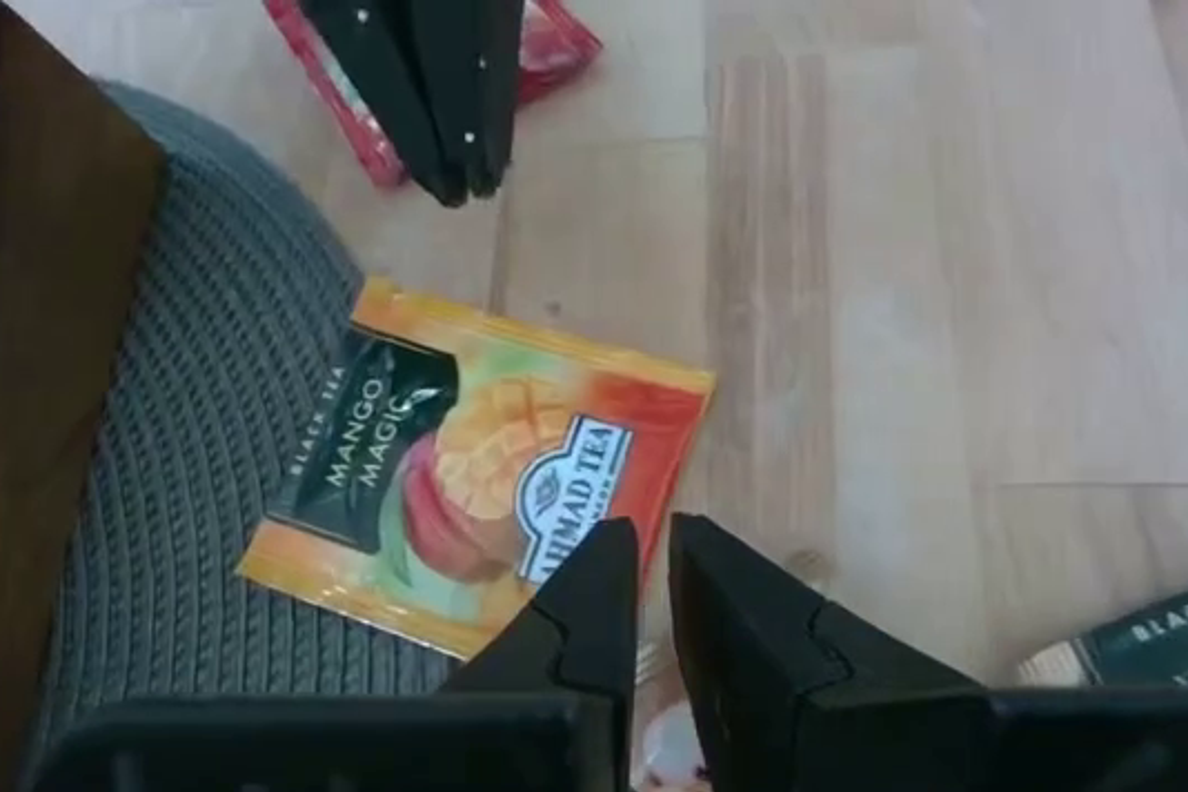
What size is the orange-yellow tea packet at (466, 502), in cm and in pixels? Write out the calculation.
Real span ~ 6.6 cm
Endpoints: (417, 639), (529, 327)
Apparent span = sqrt((529 - 417)**2 + (639 - 327)**2) = 331 px
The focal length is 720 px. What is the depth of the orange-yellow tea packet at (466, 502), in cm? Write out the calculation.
Depth = focal length * real span / apparent span = 720 * 6.6 / 331 = 14.4 cm
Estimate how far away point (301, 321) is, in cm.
16.6
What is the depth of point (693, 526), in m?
0.10
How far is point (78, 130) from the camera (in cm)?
16.5
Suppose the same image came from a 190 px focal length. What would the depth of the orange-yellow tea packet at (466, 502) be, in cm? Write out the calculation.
Depth = focal length * real span / apparent span = 190 * 6.6 / 331 = 3.8 cm
